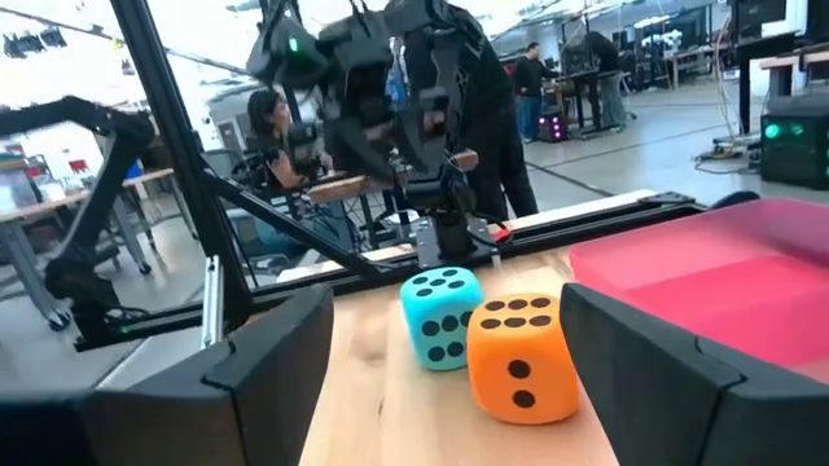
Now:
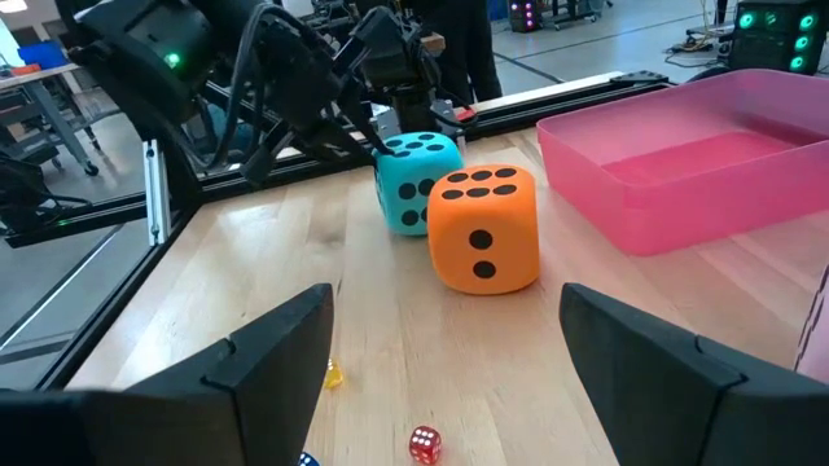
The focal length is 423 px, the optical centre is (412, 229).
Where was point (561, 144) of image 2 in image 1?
[593, 270]
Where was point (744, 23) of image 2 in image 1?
[770, 134]
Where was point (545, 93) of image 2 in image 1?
[577, 212]
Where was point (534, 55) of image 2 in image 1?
[564, 163]
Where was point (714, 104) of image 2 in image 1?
[743, 229]
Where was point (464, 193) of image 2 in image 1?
[501, 322]
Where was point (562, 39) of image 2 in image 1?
[590, 148]
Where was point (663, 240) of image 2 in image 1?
hidden
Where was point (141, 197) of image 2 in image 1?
[196, 307]
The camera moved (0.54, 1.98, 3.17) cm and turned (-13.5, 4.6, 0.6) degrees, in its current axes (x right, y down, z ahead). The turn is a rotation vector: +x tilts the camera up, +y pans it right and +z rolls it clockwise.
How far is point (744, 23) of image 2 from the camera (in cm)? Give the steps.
Match in image 1: (770, 134)
Lens distortion: small
Corrected for the turn = (770, 134) rotated by (13.5, -4.6, -0.6) degrees = (740, 28)
Parallax in y = 28 - 23 = 5 px, too small to triangulate
Depth by eye: about 284.4 cm
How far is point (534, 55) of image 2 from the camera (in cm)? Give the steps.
Match in image 1: (564, 163)
Lens distortion: small
Corrected for the turn = (564, 163) rotated by (13.5, -4.6, -0.6) degrees = (534, 57)
Parallax in y = 57 - 55 = 2 px, too small to triangulate
Depth by eye: about 426.0 cm
